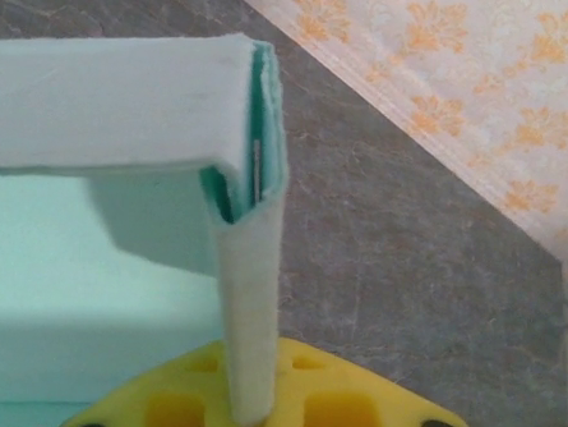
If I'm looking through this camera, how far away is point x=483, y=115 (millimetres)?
461 millimetres.
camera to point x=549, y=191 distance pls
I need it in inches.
20.2 inches.
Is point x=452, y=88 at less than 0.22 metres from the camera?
No.
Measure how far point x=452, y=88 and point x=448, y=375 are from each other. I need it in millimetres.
244 millimetres.
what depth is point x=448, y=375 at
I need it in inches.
16.7 inches.
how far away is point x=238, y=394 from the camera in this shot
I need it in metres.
0.066 metres.
